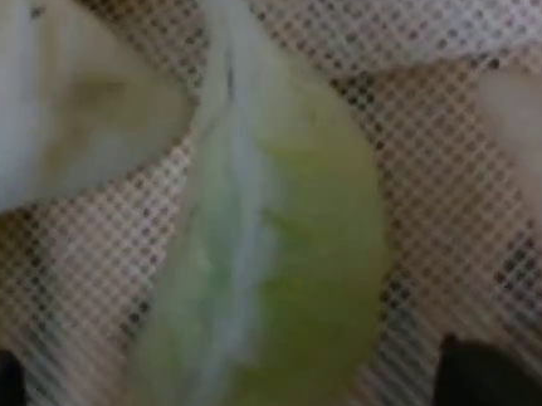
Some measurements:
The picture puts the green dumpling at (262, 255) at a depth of 0.104 meters.
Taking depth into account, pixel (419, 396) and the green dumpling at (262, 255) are 0.029 meters apart.
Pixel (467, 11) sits 0.120 meters from the camera.
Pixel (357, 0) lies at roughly 0.121 meters from the camera.
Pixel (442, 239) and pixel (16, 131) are 0.045 meters apart.
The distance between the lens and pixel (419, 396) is 0.122 meters.
